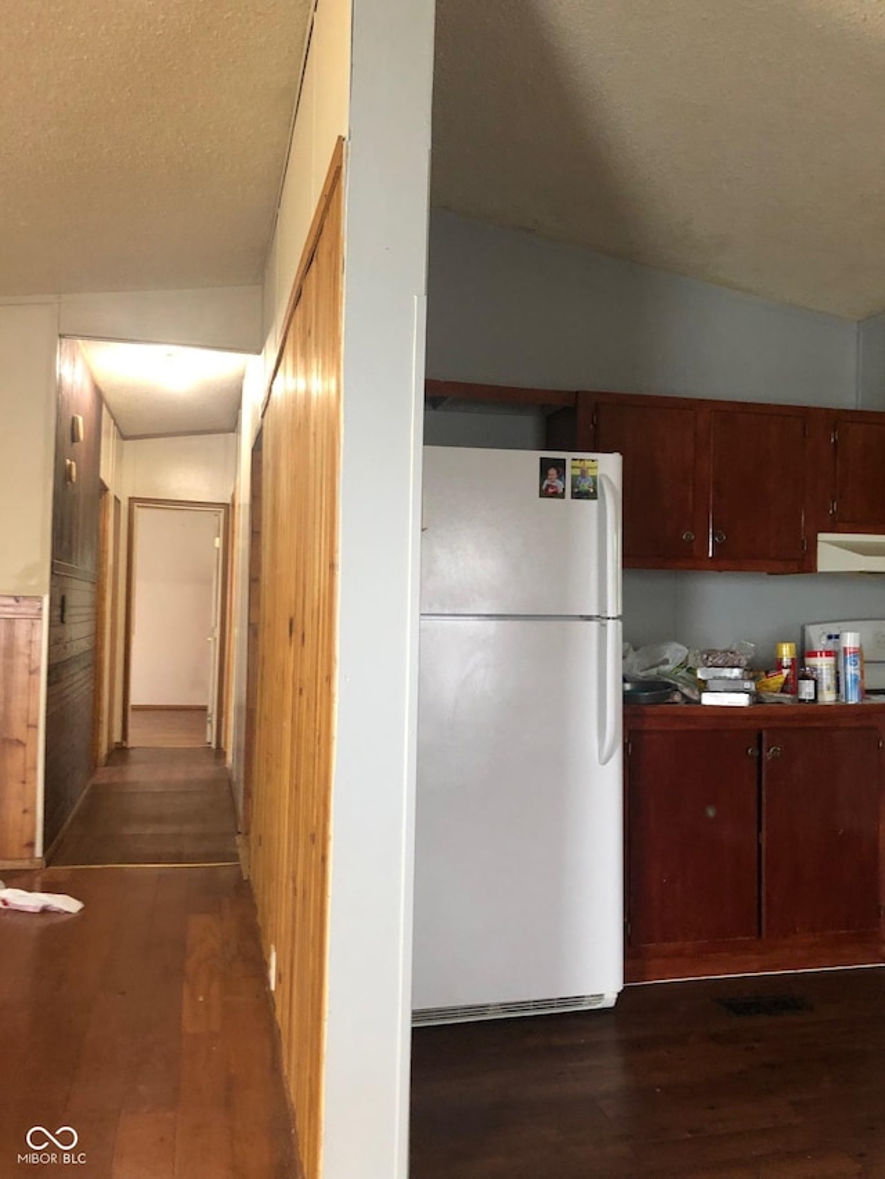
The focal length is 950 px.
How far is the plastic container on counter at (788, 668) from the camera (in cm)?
358.8
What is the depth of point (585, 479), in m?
2.848
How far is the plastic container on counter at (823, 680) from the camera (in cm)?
340.6
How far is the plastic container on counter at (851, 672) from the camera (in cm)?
342.2
